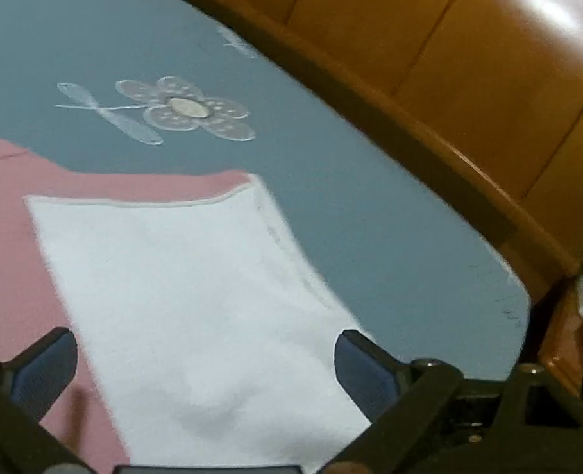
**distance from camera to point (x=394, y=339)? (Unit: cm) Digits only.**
37.3

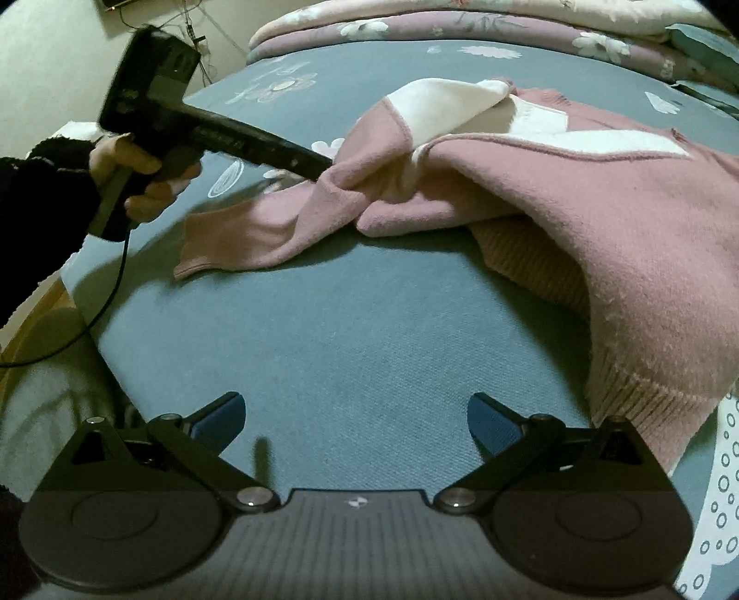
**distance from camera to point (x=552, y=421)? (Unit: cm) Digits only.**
8.4

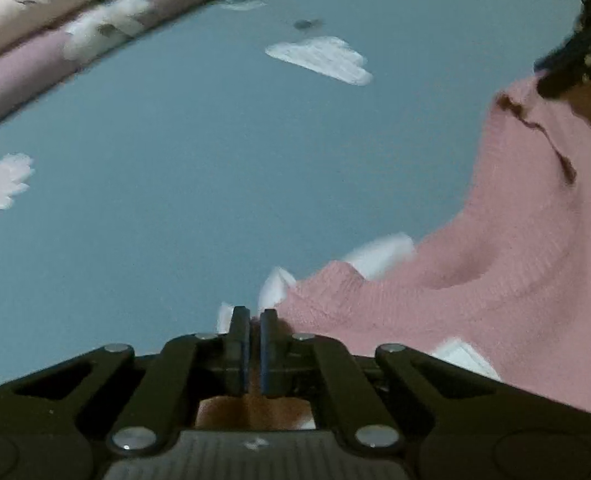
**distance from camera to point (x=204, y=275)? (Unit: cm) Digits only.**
22.7

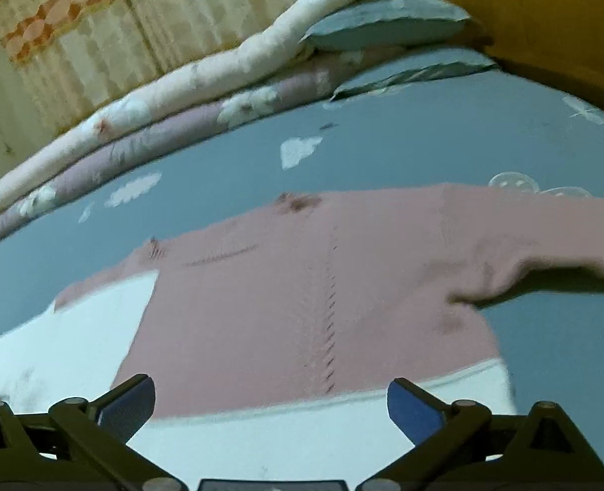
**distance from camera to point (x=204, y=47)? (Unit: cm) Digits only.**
199.6

